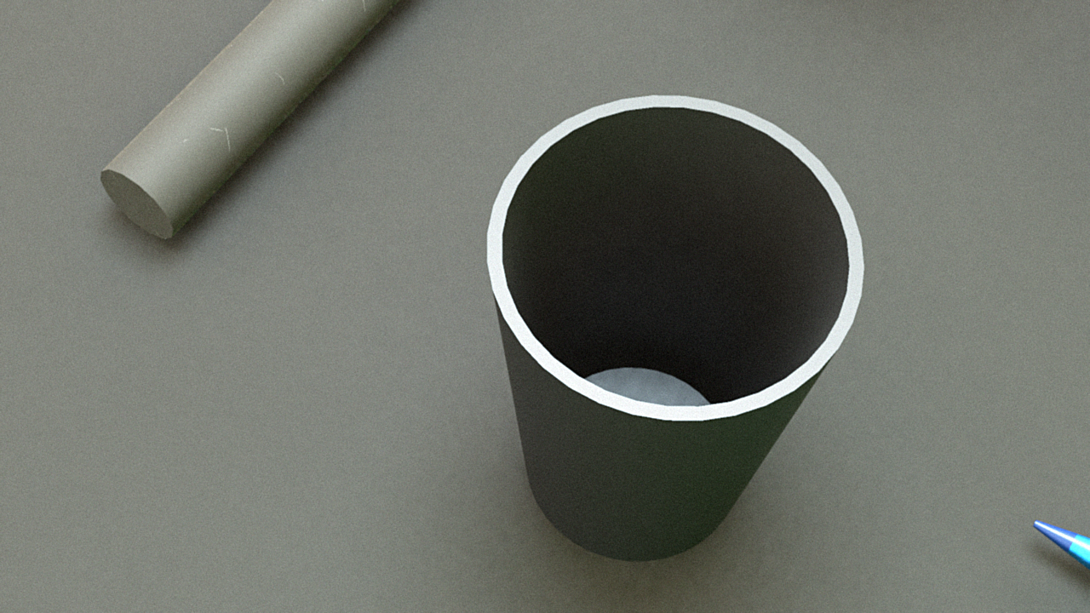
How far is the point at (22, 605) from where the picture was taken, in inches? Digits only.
18.7
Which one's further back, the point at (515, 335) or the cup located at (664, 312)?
cup located at (664, 312)
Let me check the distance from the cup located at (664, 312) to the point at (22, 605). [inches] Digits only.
6.8
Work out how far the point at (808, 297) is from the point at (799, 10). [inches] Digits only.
6.4
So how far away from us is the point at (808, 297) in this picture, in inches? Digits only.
17.2
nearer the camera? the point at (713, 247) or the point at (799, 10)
point at (713, 247)
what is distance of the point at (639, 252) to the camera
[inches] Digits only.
18.5
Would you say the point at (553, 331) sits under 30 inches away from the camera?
yep
